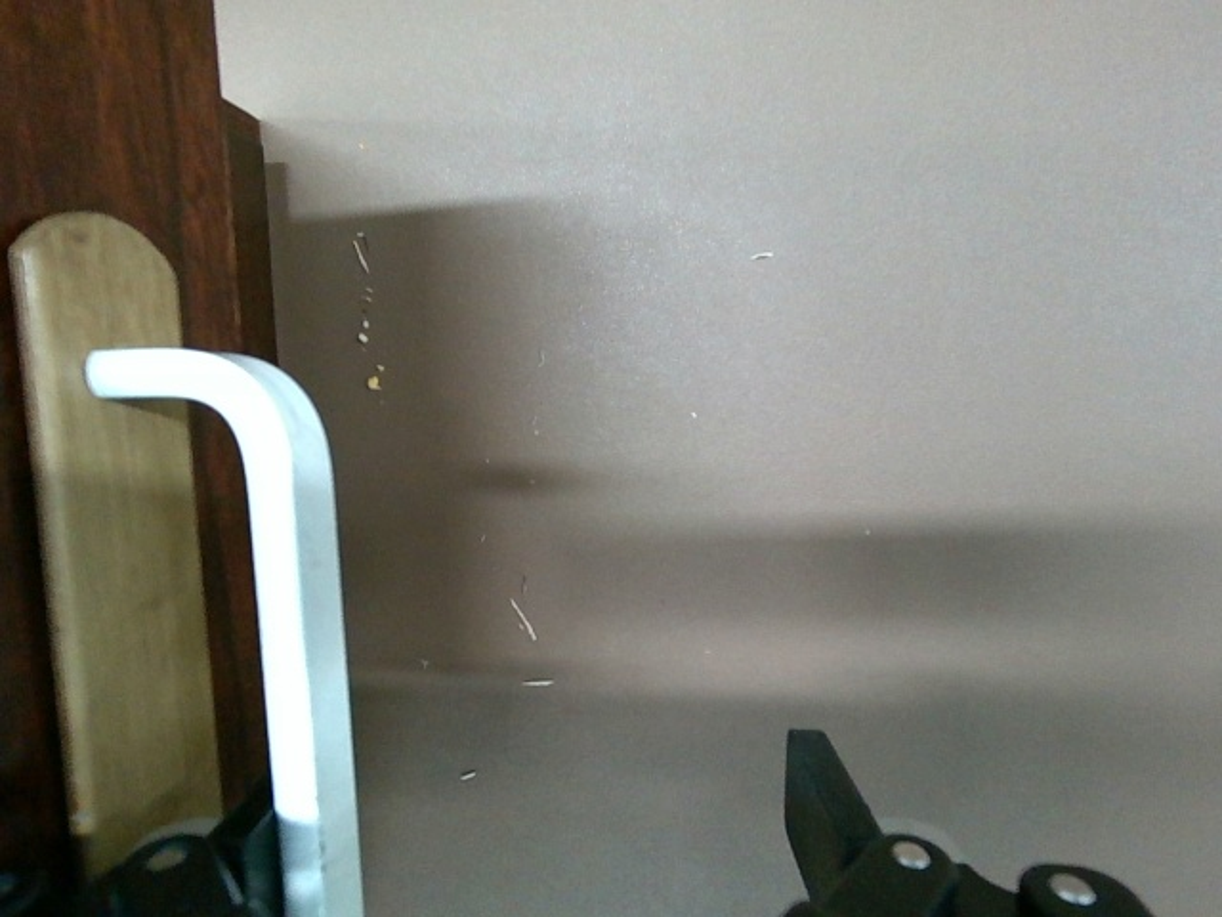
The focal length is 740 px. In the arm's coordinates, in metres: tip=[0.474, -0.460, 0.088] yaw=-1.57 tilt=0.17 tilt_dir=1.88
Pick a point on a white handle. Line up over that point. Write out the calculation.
White handle: at (260, 402)
Going straight down, the gripper lands at: (634, 604)
Gap right in the image: about -0.033 m
Gap up in the image: about 0.080 m
Image right, in the arm's axes = (cos(yaw), sin(yaw)) = (cos(-1.57), sin(-1.57)) = (0.001, -1.000)
Image up, in the arm's axes = (-sin(yaw), cos(yaw)) = (1.000, 0.001)
Move = gap right * image right + gap up * image up = -0.033 * (0.001, -1.000) + 0.080 * (1.000, 0.001) = (0.080, 0.033) m
Target = tip + move = (0.474, -0.460) + (0.080, 0.033) = (0.554, -0.427) m
Length of the move = sqrt(0.080^2 + 0.033^2) = 0.087 m
Lined up already (within 0.02 m)? 0.087 >= 0.02, so no
